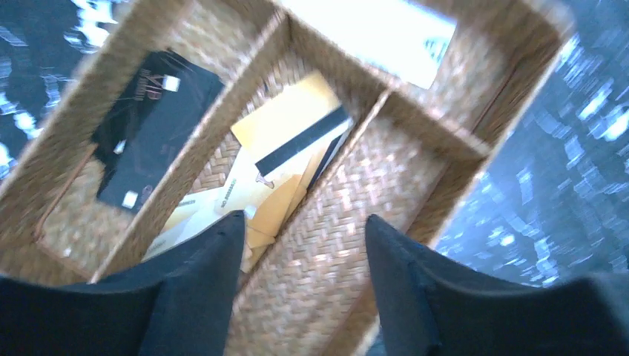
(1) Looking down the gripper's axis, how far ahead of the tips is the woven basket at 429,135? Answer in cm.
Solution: 10.1 cm.
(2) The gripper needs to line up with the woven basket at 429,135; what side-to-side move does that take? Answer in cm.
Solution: 9.4 cm to the right.
